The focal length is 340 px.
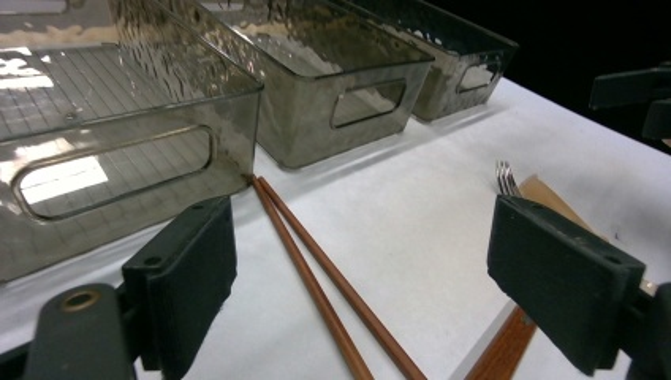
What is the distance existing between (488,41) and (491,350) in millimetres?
380

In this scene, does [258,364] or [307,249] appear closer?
[258,364]

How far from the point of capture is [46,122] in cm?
24.2

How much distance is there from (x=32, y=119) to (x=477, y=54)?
0.389m

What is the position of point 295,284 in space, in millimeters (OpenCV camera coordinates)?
(-21, 53, 190)

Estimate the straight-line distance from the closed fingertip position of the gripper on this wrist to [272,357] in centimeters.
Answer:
9.3

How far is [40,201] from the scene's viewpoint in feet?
0.468

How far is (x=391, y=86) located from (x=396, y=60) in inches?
1.58

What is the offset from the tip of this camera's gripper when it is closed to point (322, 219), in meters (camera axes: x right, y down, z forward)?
(-0.019, 0.014, 0.119)

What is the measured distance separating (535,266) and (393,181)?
206 millimetres

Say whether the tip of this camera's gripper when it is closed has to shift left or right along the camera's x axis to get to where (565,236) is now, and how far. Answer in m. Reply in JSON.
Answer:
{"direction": "right", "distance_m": 0.038}

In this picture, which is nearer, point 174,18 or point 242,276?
point 242,276

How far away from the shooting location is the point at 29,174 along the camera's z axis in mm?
133

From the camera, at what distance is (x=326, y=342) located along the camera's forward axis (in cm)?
16.8

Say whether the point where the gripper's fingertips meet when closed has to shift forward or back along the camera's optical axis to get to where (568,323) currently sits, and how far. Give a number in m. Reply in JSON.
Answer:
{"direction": "back", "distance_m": 0.043}

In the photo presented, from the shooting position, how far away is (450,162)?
0.324m

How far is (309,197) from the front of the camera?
0.245 m

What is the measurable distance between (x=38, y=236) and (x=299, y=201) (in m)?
0.140

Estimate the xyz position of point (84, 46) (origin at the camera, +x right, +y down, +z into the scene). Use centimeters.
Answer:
(-24.7, -14.2, 33.7)

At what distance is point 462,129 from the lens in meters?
0.384

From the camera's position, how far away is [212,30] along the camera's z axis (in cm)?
26.4

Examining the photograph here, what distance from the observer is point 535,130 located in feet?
1.398

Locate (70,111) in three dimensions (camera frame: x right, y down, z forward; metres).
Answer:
(-0.199, -0.059, 0.256)

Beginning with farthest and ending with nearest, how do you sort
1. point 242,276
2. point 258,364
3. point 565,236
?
point 242,276 > point 258,364 > point 565,236

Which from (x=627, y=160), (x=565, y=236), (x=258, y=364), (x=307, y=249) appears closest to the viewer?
(x=565, y=236)

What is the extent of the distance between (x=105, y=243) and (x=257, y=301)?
85 millimetres

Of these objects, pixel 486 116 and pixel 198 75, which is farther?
pixel 486 116
